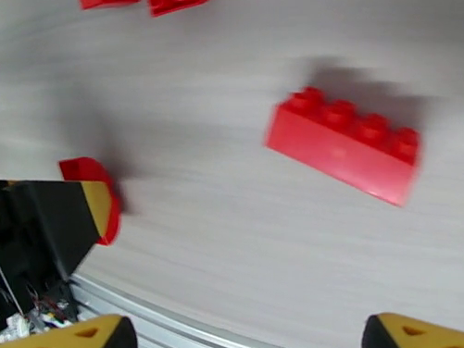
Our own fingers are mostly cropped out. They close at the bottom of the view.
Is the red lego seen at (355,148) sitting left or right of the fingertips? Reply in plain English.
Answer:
Right, that's it.
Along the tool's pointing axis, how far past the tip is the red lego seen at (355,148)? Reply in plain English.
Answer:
7.3 centimetres forward.
